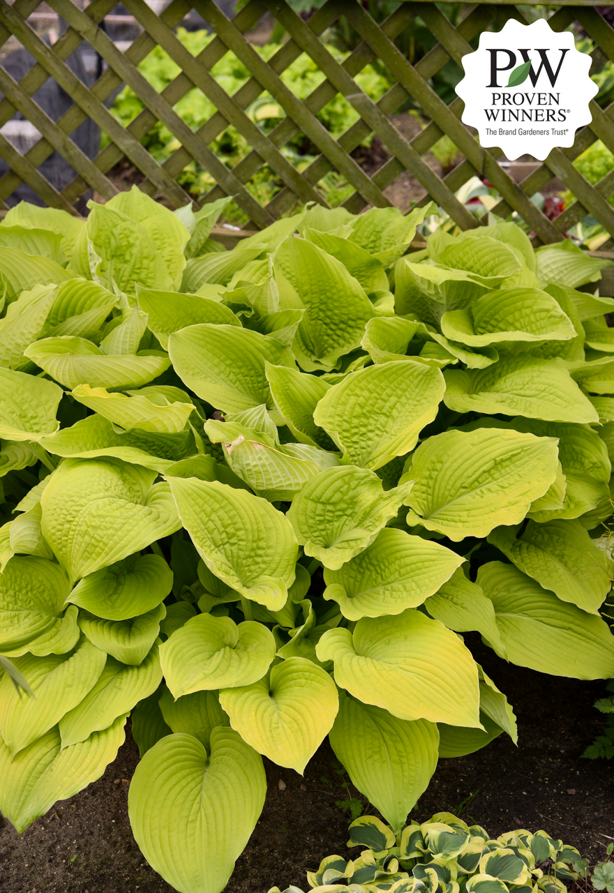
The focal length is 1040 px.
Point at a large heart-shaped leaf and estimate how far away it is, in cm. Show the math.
Pixel: (405, 668)
Opposite edges: (323, 636), (478, 695)
Size in the image = √((478 − 323)² + (695 − 636)²) = 166 px
True size ≈ 23.0 cm
Depth = focal length × true size ÷ size in the image = 1040 × 23.0 ÷ 166 = 144.1 cm
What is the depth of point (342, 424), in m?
1.615
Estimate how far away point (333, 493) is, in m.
1.547
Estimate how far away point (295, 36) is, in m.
2.113
